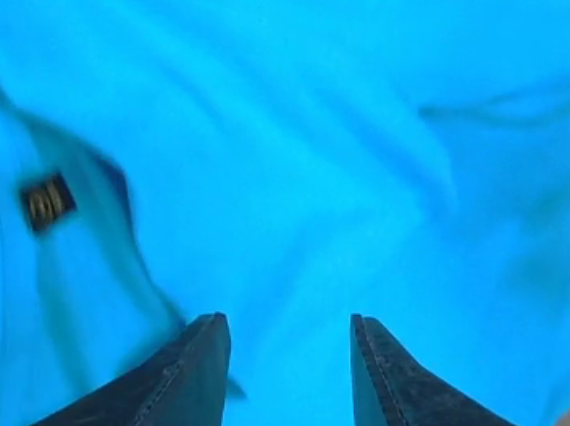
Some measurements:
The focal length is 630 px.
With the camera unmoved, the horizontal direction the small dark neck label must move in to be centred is right.
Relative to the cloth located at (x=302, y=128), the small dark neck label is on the left in the image.
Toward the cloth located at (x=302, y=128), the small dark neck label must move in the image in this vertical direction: up.
